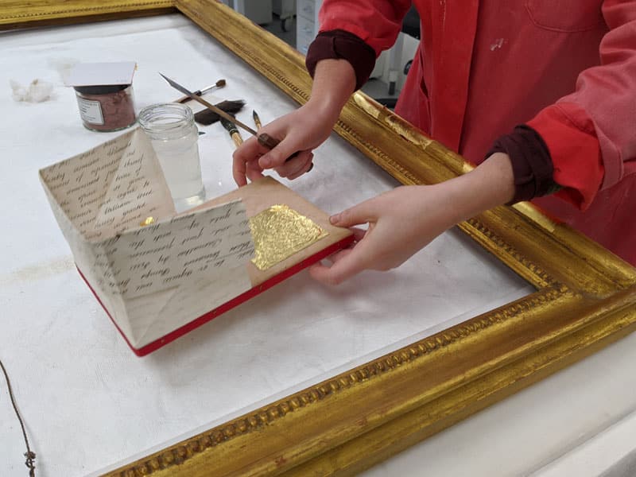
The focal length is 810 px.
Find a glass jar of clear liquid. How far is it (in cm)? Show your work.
Pixel: (176, 150)
Opposite edges: (161, 103), (193, 206)
Size in the image = √((193 - 161)² + (206 - 103)²) = 108 px
Actual size ≈ 13.0 cm
Distance = focal length × actual size / size in the image = 810 × 13.0 / 108 = 97.5 cm
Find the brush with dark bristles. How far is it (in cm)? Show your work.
Pixel: (213, 116)
Opposite edges: (195, 120), (244, 102)
Size in the image = √((244 - 195)² + (120 - 102)²) = 52 px
Actual size ≈ 7.5 cm
Distance = focal length × actual size / size in the image = 810 × 7.5 / 52 = 116.8 cm
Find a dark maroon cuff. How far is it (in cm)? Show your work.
Pixel: (527, 163)
Opposite edges: (514, 128), (540, 195)
Size in the image = √((540 - 514)² + (195 - 128)²) = 72 px
Actual size ≈ 7.3 cm
Distance = focal length × actual size / size in the image = 810 × 7.3 / 72 = 82.1 cm
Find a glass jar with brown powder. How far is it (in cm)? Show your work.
Pixel: (106, 106)
Opposite edges: (77, 102), (133, 110)
Size in the image = √((133 - 77)² + (110 - 102)²) = 57 px
Actual size ≈ 7.8 cm
Distance = focal length × actual size / size in the image = 810 × 7.8 / 57 = 110.8 cm
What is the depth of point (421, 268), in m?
0.902
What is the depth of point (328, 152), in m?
1.099
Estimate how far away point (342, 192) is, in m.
1.019
